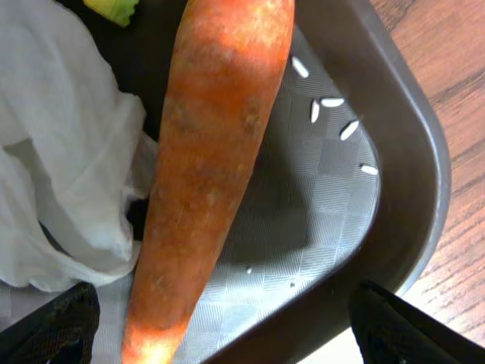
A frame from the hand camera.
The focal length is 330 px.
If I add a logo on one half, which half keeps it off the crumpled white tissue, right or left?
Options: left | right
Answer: right
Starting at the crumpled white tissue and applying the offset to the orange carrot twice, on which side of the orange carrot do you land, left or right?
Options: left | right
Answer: right
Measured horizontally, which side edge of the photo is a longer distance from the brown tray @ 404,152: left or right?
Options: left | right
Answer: left
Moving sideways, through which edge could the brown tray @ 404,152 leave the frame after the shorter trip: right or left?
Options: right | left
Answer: right
